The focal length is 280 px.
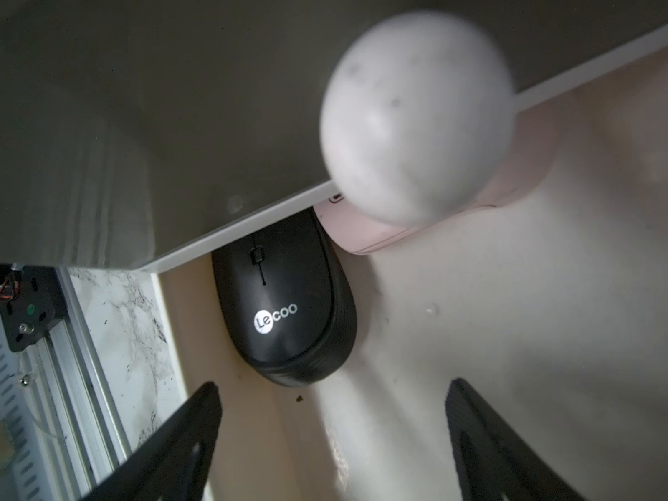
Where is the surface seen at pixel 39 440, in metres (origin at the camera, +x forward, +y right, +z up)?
(0.262, -0.278, -0.167)

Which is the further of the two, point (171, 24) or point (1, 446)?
point (1, 446)

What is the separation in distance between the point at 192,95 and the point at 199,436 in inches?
3.24

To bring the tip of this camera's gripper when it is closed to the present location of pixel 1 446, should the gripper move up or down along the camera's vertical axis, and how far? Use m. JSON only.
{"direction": "down", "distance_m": 0.121}

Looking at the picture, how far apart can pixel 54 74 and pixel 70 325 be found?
0.334m

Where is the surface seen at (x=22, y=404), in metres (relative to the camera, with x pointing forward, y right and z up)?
(0.272, -0.307, -0.142)

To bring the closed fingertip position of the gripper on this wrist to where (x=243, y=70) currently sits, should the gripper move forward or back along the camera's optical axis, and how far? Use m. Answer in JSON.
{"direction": "back", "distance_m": 0.047}

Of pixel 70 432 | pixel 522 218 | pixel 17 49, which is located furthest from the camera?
pixel 70 432

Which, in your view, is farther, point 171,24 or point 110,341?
point 110,341

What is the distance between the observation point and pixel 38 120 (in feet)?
0.154

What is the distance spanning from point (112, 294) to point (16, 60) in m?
0.294

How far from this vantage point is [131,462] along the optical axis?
2.55 inches

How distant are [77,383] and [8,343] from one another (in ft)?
0.307

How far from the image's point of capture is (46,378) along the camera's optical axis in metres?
0.271

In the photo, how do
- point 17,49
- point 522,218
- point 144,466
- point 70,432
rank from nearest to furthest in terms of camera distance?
point 17,49 < point 144,466 < point 522,218 < point 70,432

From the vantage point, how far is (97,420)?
0.826ft

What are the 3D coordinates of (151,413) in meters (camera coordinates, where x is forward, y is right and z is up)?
(0.241, -0.157, -0.130)

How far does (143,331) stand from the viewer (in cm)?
25.5

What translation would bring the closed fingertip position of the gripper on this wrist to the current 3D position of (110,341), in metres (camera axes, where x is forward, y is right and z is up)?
(0.167, -0.211, -0.032)

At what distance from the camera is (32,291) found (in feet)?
0.926

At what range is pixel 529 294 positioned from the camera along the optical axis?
135 mm

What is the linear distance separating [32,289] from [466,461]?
1.321ft

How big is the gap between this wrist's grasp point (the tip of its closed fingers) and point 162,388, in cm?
21.5

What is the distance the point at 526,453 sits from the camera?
0.230 ft

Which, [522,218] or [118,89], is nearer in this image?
[118,89]

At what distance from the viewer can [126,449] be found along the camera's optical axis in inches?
9.48

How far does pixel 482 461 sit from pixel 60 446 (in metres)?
0.360
